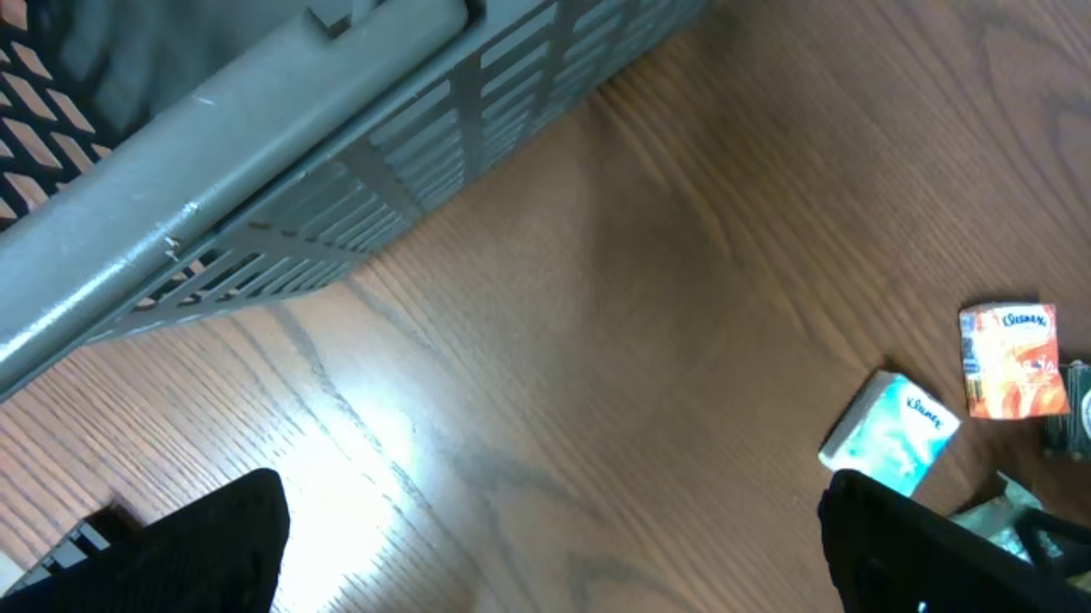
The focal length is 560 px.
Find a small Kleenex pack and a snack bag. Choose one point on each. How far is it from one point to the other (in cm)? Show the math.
Small Kleenex pack: at (895, 428), depth ≈ 34.7 cm
Snack bag: at (1010, 331), depth ≈ 35.3 cm
Difference across the image ≈ 10.0 cm
Depth difference = 35.3 - 34.7 = 0.6 cm
Distance = √(difference across the image² + depth difference²) = √(10.0² + 0.6²) = 10.0 cm
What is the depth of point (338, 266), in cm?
27.6
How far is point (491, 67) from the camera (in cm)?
15.4
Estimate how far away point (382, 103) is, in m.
0.09
